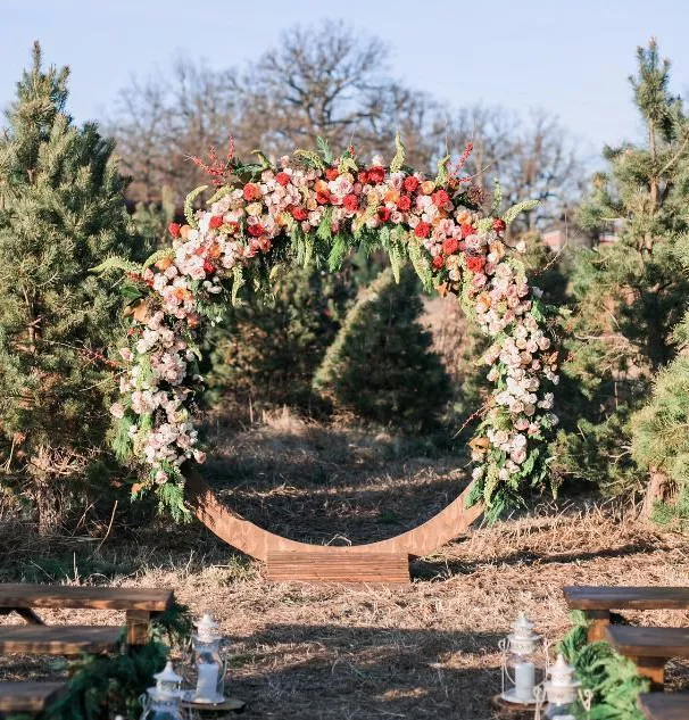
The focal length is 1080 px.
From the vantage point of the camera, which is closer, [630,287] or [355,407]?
[630,287]

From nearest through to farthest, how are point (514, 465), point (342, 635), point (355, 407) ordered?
1. point (342, 635)
2. point (514, 465)
3. point (355, 407)

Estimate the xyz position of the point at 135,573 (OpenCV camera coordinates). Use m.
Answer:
(-1.18, 1.21, 6.11)

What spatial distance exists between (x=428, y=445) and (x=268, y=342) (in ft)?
6.71

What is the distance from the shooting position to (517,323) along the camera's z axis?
5.97 m

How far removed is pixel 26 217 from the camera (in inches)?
251

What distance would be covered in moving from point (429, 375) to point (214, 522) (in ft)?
15.3

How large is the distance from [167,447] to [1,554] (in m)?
1.27

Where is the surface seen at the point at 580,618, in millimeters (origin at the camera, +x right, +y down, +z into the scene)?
(958, 1048, 4398)

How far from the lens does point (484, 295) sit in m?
5.98

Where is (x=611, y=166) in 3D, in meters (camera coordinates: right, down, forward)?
(1.89, -1.37, 7.68)

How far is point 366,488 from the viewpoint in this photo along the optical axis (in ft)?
28.6

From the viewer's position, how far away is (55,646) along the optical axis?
360 centimetres

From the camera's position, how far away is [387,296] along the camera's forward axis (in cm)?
1050

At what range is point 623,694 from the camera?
352 centimetres

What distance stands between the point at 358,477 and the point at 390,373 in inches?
62.2

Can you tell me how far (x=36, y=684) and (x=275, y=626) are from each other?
6.97ft

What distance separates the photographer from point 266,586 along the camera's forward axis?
19.5 ft

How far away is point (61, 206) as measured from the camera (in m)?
6.47

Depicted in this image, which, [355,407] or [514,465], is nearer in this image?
[514,465]

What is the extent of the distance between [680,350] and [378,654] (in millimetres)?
3608

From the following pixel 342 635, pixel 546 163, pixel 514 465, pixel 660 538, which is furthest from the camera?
pixel 546 163

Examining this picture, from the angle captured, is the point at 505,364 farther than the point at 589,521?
No
